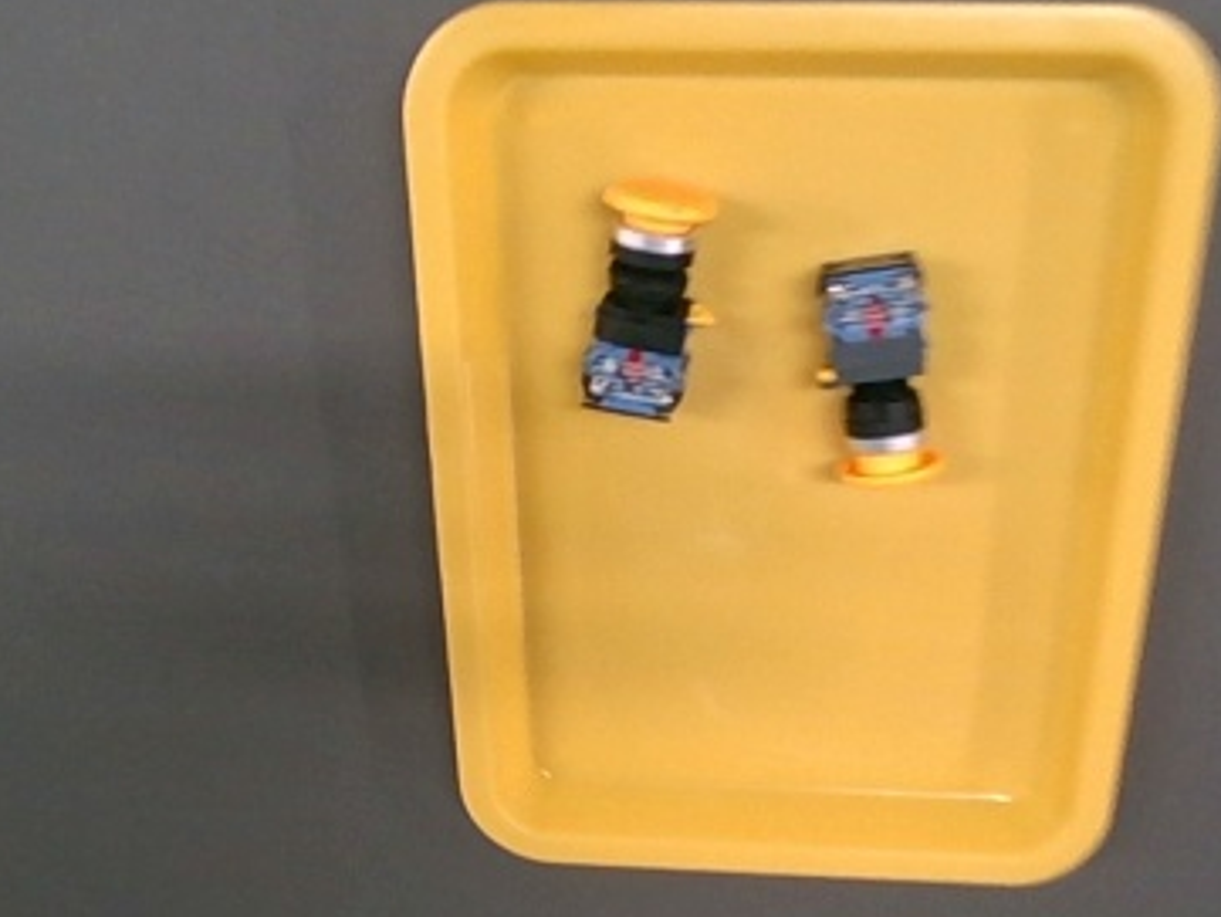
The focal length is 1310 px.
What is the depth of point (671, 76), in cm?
45.0
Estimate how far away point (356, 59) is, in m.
0.460
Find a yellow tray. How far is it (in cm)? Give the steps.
Position in the image: (732, 658)
Opposite edges: (815, 5), (815, 874)
Size in pixels = 874 - 5 = 869 px
Real size ≈ 33.5 cm
Distance from the camera = focal length * real size / size in pixels = 1310 * 33.5 / 869 = 50.5 cm
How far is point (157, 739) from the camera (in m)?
0.587
